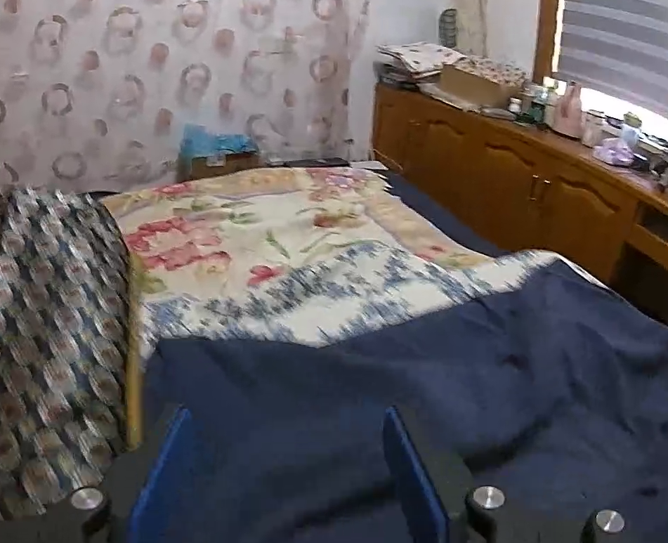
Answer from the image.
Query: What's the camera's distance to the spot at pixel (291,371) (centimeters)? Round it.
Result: 29
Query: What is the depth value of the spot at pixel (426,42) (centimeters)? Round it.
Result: 220
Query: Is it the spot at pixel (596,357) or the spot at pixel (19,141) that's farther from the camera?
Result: spot at pixel (19,141)
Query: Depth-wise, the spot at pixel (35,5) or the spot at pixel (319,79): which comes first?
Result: spot at pixel (35,5)
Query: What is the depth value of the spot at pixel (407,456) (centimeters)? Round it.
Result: 9
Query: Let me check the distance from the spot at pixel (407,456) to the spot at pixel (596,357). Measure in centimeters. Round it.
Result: 31
